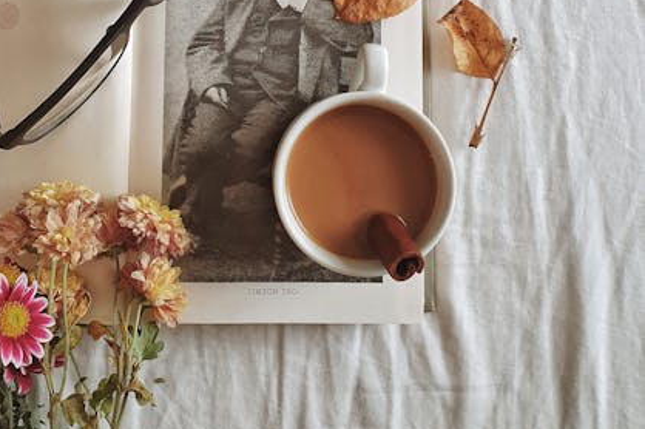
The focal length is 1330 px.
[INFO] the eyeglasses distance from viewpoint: 51.2 centimetres
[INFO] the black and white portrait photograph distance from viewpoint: 56.2 centimetres
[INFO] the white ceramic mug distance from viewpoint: 52.8 centimetres
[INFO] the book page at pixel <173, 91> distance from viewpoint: 56.2 centimetres
